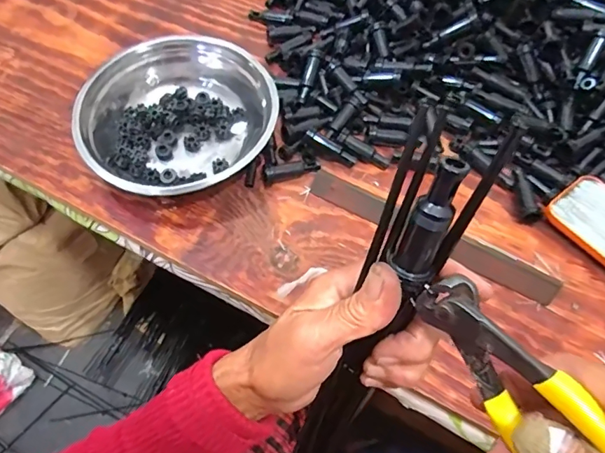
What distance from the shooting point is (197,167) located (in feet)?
1.817

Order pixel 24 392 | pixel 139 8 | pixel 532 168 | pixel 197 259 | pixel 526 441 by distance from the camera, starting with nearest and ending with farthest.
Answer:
pixel 526 441, pixel 197 259, pixel 532 168, pixel 139 8, pixel 24 392

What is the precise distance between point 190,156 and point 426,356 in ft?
1.302

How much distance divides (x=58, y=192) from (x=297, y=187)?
277 millimetres

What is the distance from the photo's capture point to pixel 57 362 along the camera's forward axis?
3.814ft

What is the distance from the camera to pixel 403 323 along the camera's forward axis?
0.273m

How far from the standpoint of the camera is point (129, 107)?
58.0 centimetres

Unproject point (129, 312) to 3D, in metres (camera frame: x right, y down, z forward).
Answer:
(-0.443, 0.219, 1.182)

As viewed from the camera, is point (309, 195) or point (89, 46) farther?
point (89, 46)

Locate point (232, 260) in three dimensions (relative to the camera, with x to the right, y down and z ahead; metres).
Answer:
(-0.076, 0.036, 0.503)

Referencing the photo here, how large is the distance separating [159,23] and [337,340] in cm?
60.9

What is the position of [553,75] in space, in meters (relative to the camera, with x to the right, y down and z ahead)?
(0.295, -0.179, 0.606)

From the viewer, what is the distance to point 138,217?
0.513 meters

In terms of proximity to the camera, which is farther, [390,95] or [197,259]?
[390,95]

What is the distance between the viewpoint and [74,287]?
1.046m

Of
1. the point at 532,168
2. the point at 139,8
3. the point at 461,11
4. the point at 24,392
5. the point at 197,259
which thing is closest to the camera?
the point at 197,259

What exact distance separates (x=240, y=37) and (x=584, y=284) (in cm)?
52.9

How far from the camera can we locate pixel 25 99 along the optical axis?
61.6 centimetres

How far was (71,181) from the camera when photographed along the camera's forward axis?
53.9 cm

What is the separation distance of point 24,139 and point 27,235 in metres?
0.410

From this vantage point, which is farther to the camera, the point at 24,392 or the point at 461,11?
the point at 24,392

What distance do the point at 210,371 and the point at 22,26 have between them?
0.634 meters

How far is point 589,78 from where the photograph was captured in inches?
22.75
